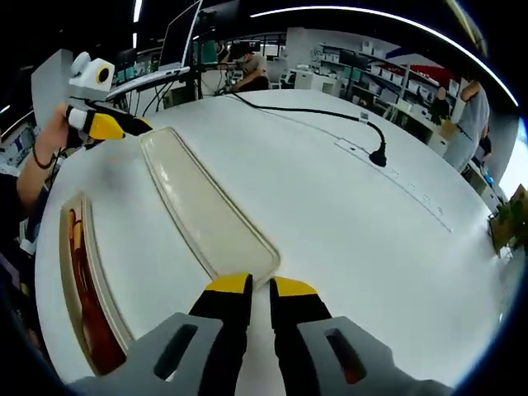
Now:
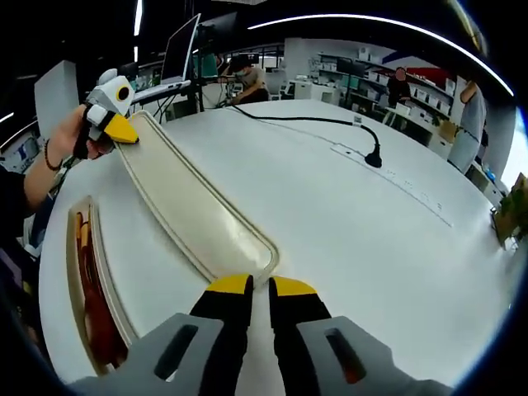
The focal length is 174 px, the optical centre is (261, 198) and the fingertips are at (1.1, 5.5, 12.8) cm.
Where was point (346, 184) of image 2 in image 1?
[351, 183]
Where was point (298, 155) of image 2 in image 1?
[302, 150]
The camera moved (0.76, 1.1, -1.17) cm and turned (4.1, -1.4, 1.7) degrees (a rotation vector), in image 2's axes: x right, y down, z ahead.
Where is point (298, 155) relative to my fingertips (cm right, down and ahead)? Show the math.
Same point in image 1: (302, 150)
Lens distortion: small
Without the rotation = (302, 150) rotated by (-4.1, 1.4, -1.7) degrees = (305, 162)
Disparity in x = 305 - 298 = 7 px, too small to triangulate
Depth by eye ≈ 28.6 cm
Right of the camera ≈ 6.2 cm
Down from the camera ≈ -7.3 cm
Offset = (right, down, depth) - fingertips = (6.2, -7.3, 28.6) - (1.1, 5.5, 12.8) = (5.1, -12.8, 15.8) cm
Would closing now pinch that exact spot? no
